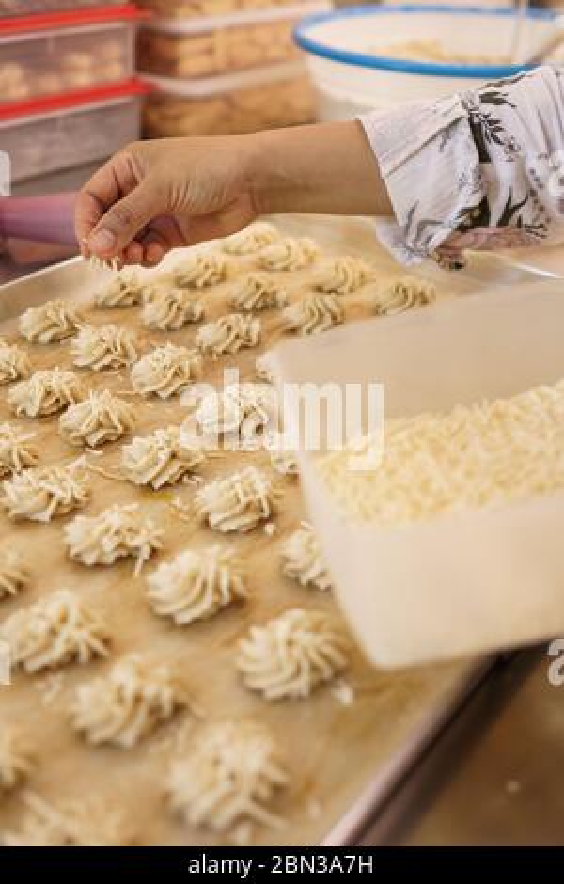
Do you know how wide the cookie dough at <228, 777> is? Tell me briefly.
The breadth of the cookie dough at <228, 777> is about 3.8 cm.

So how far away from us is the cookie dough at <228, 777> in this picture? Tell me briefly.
The camera is separated from the cookie dough at <228, 777> by 46.2 cm.

